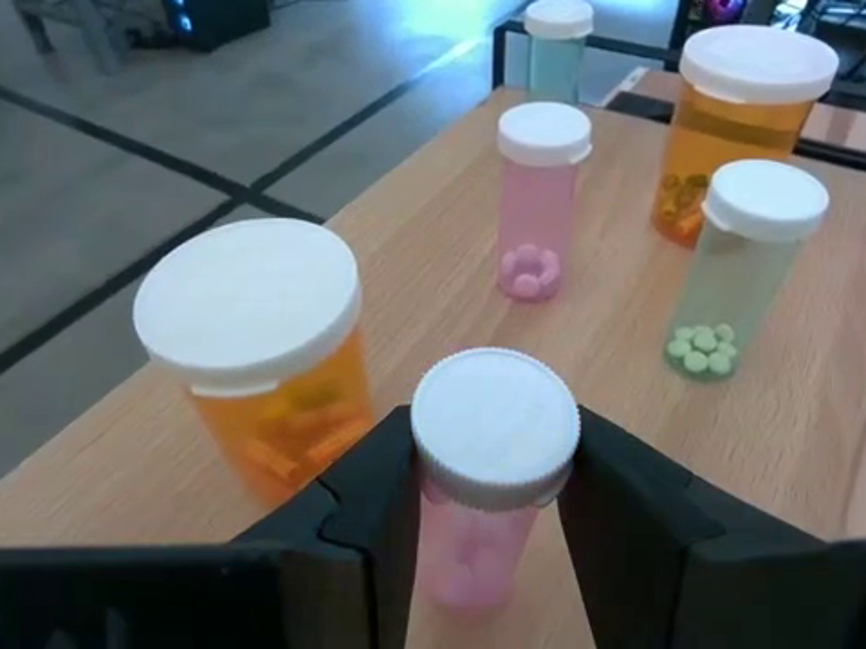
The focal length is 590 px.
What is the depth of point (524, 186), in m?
0.174
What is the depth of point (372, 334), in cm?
19.8
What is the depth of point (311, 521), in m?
0.064
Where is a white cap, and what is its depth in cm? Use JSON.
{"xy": [493, 404], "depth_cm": 9.3}
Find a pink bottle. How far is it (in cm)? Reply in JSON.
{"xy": [545, 128], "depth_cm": 16.7}
